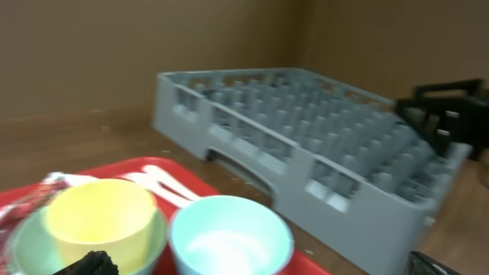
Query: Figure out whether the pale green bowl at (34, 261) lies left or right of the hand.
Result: left
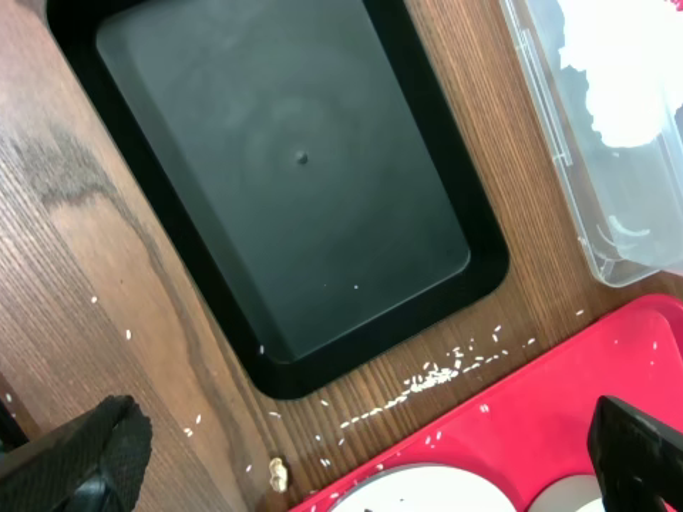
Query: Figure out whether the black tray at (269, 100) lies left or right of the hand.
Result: left
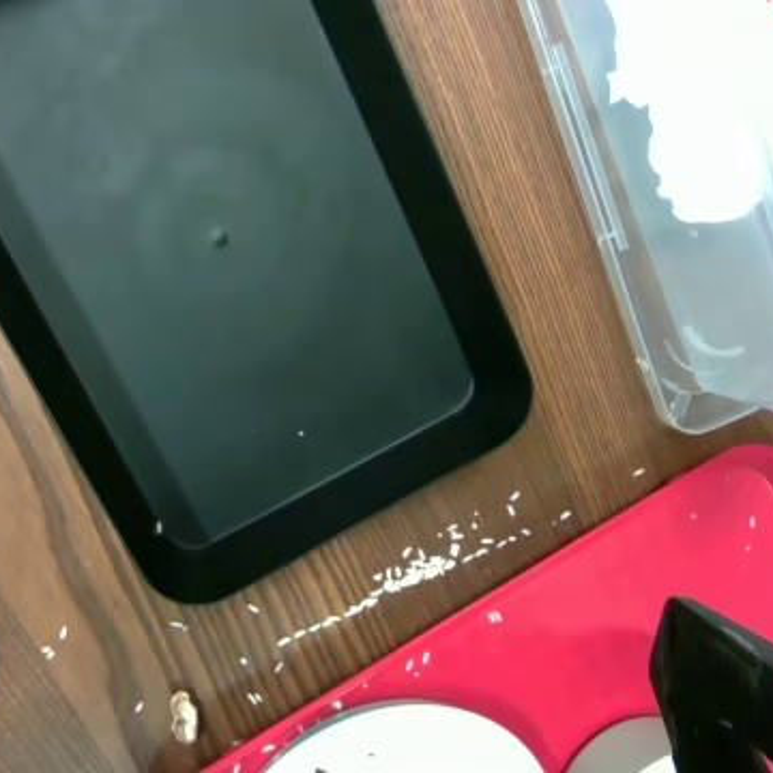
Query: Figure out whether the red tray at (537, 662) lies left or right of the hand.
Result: right
